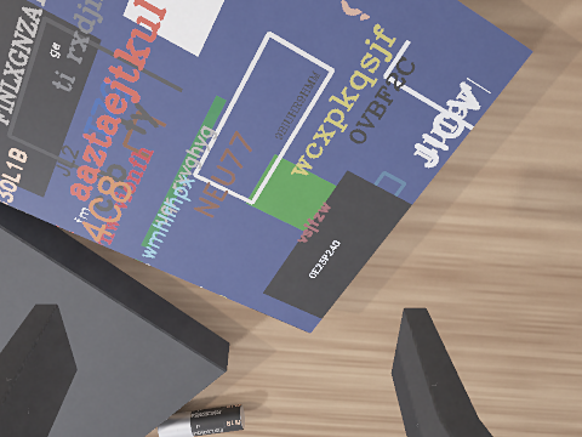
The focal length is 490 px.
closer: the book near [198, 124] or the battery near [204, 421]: the book
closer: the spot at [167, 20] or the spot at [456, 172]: the spot at [167, 20]
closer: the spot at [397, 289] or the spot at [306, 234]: the spot at [306, 234]
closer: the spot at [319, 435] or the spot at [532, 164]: the spot at [532, 164]
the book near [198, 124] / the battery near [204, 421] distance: 7.2 inches
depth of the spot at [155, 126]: 7.3 inches
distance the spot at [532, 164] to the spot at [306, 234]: 4.2 inches
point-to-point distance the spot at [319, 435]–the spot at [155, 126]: 8.8 inches
